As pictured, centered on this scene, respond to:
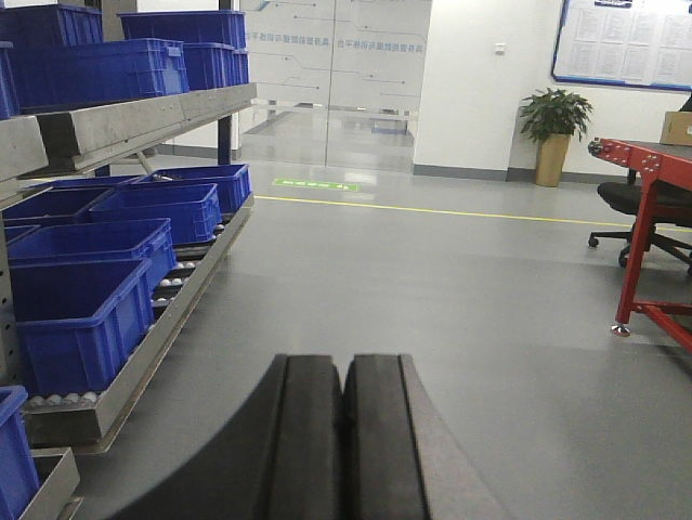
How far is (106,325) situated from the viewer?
3.629ft

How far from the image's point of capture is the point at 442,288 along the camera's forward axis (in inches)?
104.94

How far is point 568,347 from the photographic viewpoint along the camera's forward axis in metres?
2.192

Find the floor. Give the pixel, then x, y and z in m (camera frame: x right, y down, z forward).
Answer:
[454,304], at (0.505, 0.209, 2.491)

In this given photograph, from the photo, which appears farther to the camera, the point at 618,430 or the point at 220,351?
the point at 220,351

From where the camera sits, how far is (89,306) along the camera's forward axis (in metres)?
1.373

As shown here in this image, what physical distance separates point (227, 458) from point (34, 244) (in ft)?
5.936

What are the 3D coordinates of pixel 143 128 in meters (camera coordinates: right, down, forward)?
(-0.444, -0.289, 1.144)

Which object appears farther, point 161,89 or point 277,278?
point 277,278

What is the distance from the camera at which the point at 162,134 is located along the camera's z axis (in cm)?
127.9

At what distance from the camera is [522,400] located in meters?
1.815

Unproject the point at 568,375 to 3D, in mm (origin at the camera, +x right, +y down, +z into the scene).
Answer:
(813, 422, 1990)

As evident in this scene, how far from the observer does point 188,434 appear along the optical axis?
151.6 cm

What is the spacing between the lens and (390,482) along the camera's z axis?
0.081m

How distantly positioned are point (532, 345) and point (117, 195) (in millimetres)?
1821

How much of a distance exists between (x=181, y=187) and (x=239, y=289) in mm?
547

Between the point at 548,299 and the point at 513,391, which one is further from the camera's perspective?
the point at 548,299

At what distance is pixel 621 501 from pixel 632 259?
1148 millimetres
